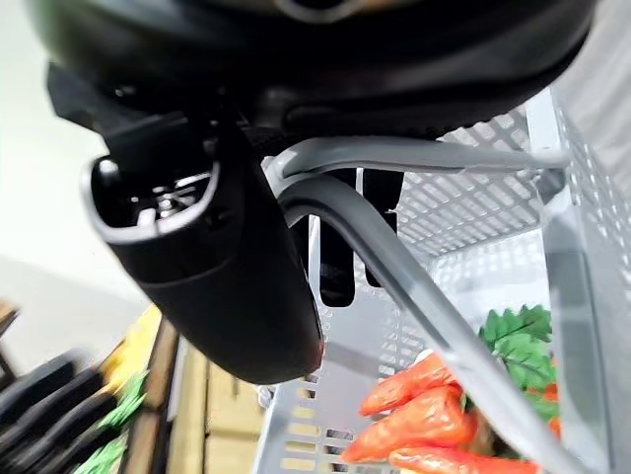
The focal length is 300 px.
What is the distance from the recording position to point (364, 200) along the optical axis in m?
0.080

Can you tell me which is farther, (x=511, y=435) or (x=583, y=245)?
(x=583, y=245)

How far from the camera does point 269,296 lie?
0.066m

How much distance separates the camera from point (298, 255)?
0.074 metres

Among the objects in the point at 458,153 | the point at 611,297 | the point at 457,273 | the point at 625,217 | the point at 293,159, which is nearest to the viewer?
the point at 293,159

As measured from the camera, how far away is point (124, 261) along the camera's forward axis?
5.3 cm

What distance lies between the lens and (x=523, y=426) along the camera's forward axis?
0.258 feet

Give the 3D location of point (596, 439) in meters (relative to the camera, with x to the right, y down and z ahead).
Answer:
(0.120, 0.082, 0.123)

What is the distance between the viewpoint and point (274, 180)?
0.266 ft

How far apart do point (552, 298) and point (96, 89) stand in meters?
0.186

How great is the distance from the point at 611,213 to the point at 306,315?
22.0 centimetres

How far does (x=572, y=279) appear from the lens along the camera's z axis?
0.462 ft

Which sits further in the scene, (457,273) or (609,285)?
(457,273)

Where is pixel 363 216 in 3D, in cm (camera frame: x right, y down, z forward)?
(1.3, -0.8, 7.9)

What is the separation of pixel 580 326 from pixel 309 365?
127 millimetres

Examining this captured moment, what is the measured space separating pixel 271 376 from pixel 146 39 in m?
0.079

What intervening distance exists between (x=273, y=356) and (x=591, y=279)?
151 mm

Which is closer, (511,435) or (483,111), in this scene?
(483,111)

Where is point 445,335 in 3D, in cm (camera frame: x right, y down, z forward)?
(3.4, 2.3, 7.8)

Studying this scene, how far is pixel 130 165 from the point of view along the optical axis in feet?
0.177

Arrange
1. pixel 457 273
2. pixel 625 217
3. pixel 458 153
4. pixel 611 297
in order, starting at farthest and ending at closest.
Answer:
pixel 457 273 > pixel 625 217 > pixel 611 297 > pixel 458 153

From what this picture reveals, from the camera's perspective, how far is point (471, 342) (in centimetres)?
8.0

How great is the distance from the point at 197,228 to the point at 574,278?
0.556 feet
